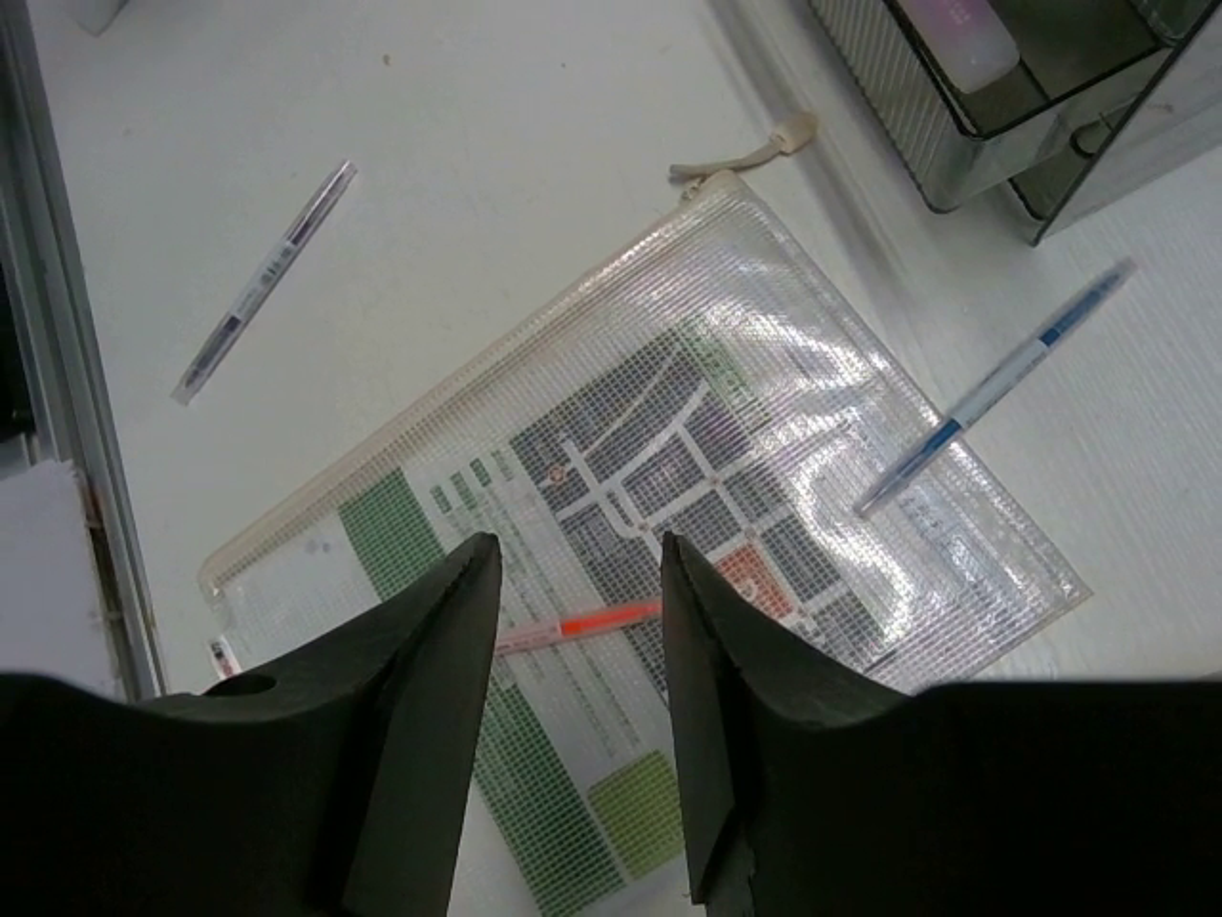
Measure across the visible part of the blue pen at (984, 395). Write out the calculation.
Actual size ≈ 15.5 cm
Edge pixels: (858, 513), (1131, 260)
Apparent size = √((1131 − 858)² + (513 − 260)²) = 372 px
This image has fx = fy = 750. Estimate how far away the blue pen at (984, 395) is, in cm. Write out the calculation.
Distance from the camera = focal length × actual size ÷ apparent size = 750 × 15.5 ÷ 372 = 31.2 cm
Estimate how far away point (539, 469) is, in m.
0.343
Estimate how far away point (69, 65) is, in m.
0.451
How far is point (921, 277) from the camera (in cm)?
32.5
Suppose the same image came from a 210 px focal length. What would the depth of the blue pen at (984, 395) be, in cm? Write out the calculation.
Distance from the camera = focal length × actual size ÷ apparent size = 210 × 15.5 ÷ 372 = 8.8 cm
